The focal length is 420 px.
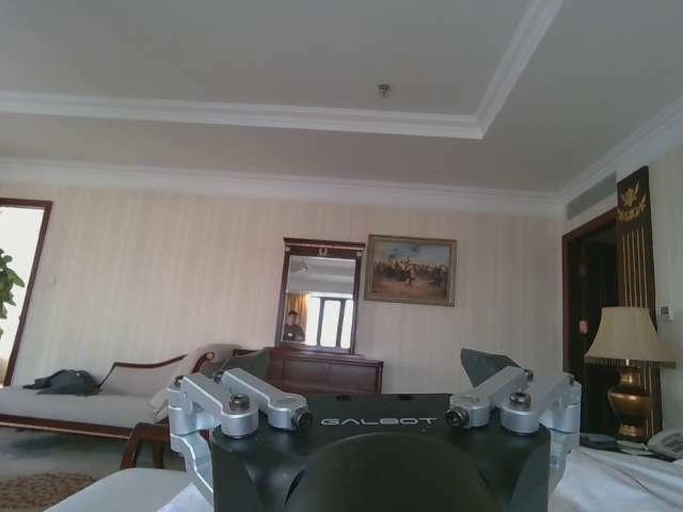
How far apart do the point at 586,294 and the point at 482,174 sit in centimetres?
132.0

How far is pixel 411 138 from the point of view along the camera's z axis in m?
3.034

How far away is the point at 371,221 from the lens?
3.877 meters

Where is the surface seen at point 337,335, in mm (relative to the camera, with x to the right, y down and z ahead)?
(-43, 640, 3659)

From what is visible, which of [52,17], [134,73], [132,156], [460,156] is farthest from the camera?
[132,156]

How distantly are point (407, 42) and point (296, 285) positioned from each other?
7.167 ft

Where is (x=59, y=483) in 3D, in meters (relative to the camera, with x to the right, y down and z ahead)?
(-1.703, 1.334, 2.507)

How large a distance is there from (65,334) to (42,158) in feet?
5.664

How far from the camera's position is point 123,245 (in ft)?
12.881

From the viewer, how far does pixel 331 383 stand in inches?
124.43

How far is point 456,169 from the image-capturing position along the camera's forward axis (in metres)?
3.482

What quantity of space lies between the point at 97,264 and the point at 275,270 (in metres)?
1.682

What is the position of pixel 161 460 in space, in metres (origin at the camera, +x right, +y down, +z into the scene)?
(-1.255, 1.377, 2.893)

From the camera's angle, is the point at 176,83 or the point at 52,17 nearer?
the point at 52,17

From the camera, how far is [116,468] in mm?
2817

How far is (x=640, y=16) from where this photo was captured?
5.951 feet

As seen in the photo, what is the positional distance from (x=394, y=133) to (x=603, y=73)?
1.293m

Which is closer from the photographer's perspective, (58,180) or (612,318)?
(612,318)

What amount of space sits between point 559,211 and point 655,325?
1.603 m

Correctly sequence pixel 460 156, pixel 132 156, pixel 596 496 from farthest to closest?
pixel 132 156 → pixel 460 156 → pixel 596 496

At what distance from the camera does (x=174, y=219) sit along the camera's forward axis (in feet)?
12.984

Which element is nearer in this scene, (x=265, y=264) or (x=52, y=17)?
(x=52, y=17)

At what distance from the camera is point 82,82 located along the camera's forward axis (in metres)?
2.876
